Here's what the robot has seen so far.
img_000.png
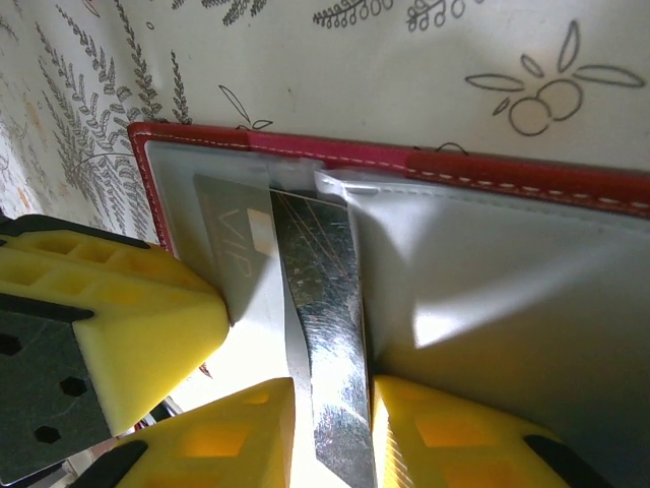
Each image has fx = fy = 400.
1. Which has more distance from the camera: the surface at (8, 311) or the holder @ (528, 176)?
the surface at (8, 311)
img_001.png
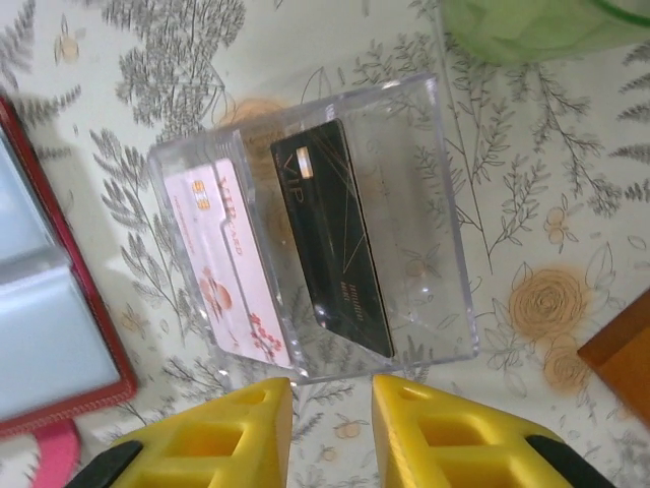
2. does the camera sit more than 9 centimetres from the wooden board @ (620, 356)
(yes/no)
yes
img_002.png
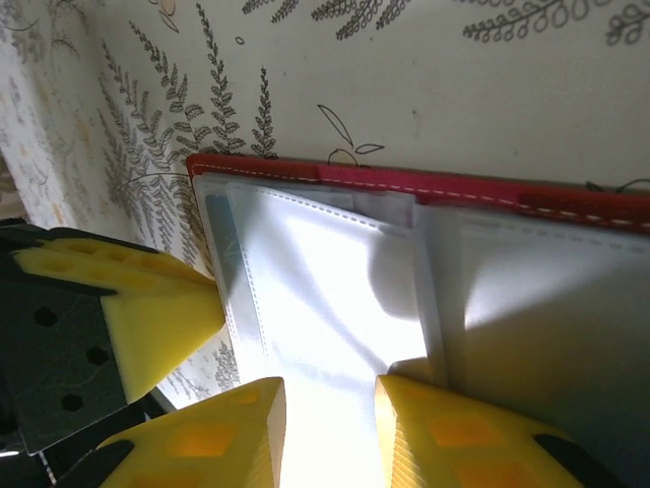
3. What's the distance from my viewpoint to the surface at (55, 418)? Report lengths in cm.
11.7 centimetres
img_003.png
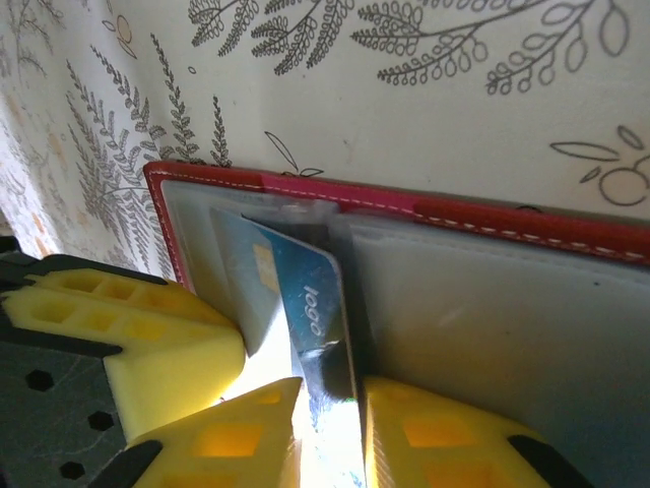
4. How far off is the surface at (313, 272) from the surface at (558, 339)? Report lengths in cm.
4.6 centimetres
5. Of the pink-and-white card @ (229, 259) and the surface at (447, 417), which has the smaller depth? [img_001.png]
the surface at (447, 417)
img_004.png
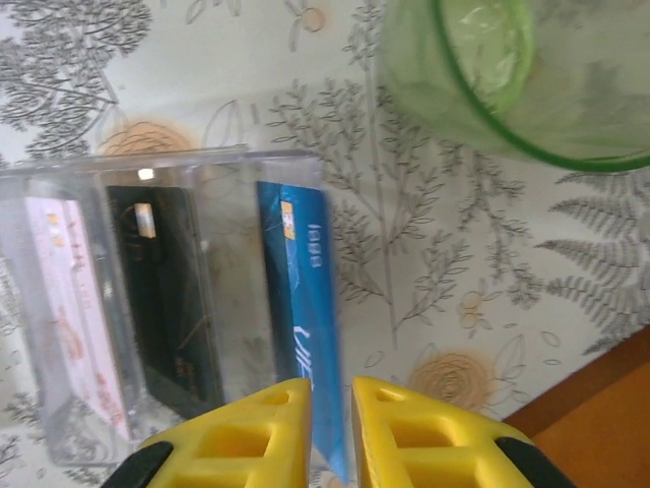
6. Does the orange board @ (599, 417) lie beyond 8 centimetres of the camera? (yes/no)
yes
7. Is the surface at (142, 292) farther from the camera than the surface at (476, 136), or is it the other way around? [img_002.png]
the surface at (142, 292)
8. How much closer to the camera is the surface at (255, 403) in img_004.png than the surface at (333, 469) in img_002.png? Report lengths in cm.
5.6 centimetres
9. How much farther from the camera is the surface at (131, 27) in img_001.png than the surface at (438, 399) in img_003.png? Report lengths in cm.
9.6 centimetres
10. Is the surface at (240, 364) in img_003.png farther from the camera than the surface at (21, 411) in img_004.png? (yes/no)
no
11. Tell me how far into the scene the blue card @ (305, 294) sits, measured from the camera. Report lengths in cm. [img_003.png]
8.9 centimetres
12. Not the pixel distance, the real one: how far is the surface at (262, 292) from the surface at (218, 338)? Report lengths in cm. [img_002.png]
7.1 centimetres
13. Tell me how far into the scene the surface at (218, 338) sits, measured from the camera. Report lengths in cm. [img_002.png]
17.4 centimetres
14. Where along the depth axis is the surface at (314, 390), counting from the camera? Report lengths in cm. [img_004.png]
11.6 centimetres
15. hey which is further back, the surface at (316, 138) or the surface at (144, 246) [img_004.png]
the surface at (316, 138)
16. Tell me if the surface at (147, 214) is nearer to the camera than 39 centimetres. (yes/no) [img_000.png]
yes
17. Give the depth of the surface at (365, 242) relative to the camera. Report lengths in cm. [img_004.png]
17.8 centimetres
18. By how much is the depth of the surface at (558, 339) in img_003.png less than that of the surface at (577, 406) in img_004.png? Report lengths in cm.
13.1 centimetres
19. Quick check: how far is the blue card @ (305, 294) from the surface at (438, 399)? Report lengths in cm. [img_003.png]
3.5 centimetres
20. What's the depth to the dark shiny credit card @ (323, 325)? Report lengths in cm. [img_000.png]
9.3 centimetres
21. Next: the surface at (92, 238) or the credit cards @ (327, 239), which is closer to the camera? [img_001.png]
the credit cards @ (327, 239)
